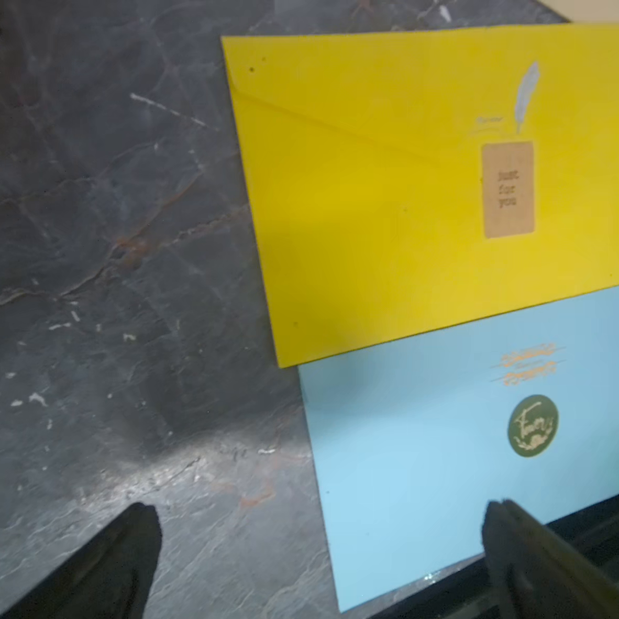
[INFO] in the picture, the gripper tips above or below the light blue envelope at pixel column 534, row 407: below
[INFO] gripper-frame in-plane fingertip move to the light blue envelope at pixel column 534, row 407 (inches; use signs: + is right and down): [4, 1]
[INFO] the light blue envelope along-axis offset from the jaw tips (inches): 3
